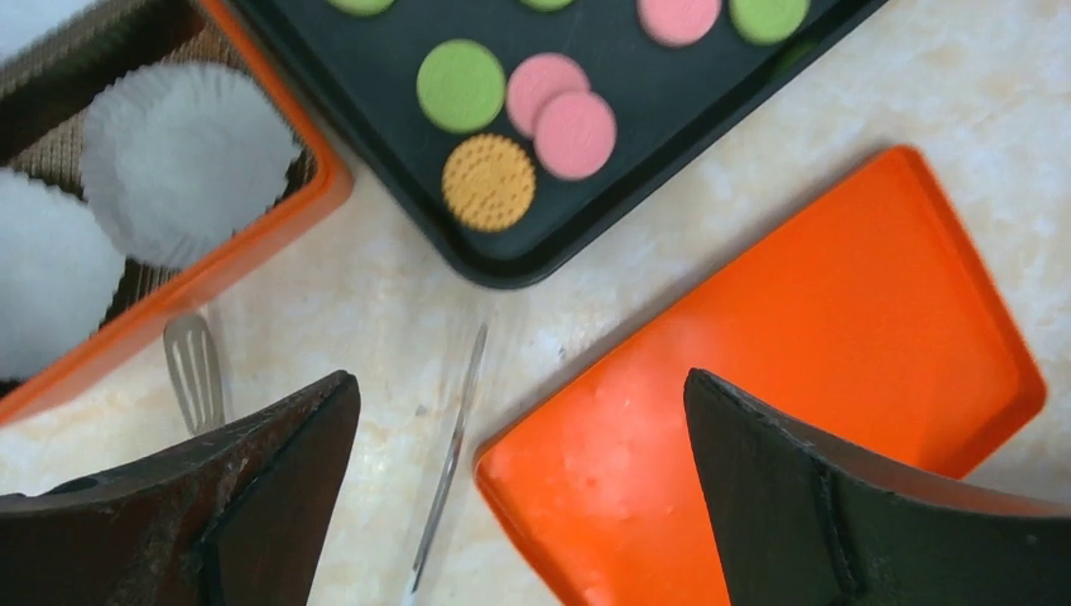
From where the camera stands, is the black plastic tray seen at (682,94) or the orange box seen at (128,333) closer?
=> The orange box
I'm curious how wide the orange cookie seen at (489,173) is.
=> 5 cm
